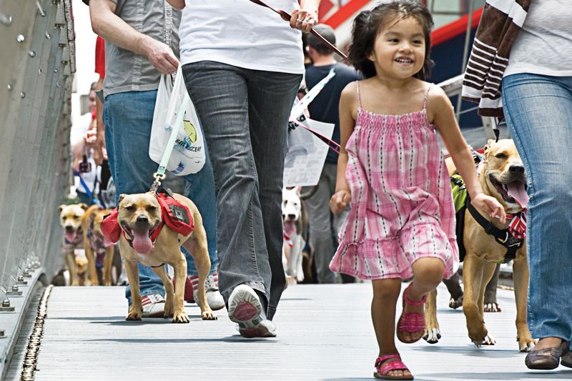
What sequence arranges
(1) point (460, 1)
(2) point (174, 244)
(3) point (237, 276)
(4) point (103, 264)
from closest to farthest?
(3) point (237, 276), (2) point (174, 244), (4) point (103, 264), (1) point (460, 1)

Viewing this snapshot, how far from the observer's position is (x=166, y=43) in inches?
545

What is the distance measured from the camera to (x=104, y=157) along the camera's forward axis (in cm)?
2036

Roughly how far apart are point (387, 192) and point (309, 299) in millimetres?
9040

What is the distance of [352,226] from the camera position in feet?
29.2

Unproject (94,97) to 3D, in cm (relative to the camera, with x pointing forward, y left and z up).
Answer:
(3045, 224, 108)

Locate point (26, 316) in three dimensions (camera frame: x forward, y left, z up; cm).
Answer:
(1333, 132, -64)

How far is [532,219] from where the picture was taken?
9.67 m

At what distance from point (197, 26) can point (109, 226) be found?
9.23 ft

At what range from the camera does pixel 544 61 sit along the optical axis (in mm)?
9797

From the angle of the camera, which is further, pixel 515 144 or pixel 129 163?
pixel 129 163

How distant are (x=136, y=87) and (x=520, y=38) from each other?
4074 millimetres

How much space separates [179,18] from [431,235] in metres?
5.56

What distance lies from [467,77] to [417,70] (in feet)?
5.49

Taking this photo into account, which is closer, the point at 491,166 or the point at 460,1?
the point at 491,166

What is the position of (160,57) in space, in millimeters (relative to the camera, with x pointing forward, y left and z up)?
(12828, 616, 653)

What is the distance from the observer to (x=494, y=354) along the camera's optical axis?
10.6 metres

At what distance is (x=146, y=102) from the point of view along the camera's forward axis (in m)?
13.8

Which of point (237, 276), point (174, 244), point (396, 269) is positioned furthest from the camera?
point (174, 244)

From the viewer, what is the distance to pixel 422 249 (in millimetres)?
8562

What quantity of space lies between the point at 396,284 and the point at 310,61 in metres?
14.9

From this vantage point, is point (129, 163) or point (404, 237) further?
point (129, 163)

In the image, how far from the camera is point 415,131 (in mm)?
8930
